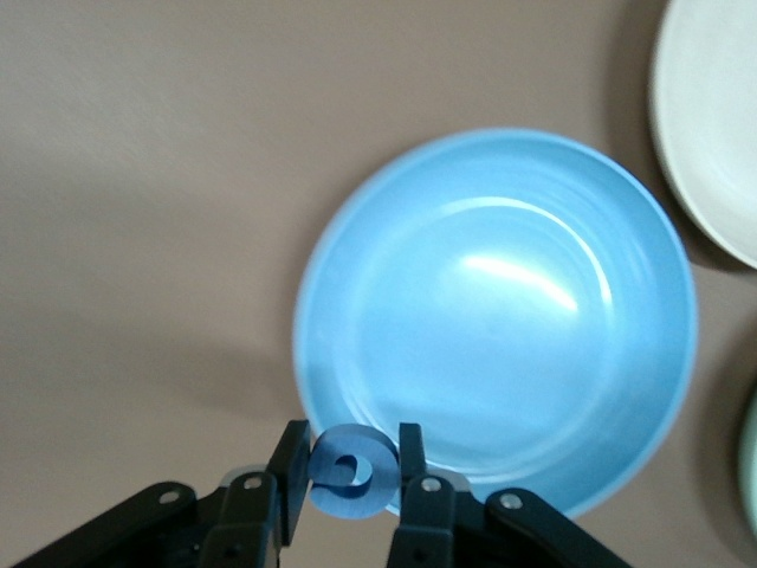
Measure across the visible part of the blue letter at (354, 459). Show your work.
Physical size: about 2.9 cm
Edge pixels: (354, 424), (354, 518)
Size in the image = 518 - 424 = 94 px
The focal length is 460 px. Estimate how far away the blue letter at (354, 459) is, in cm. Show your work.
Depth = focal length * physical size / size in the image = 460 * 2.9 / 94 = 14.2 cm
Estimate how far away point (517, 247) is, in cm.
23.5
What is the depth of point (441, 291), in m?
0.234
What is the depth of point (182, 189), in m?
0.218
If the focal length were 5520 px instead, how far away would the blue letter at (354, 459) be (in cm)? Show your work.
Depth = focal length * physical size / size in the image = 5520 * 2.9 / 94 = 170.3 cm
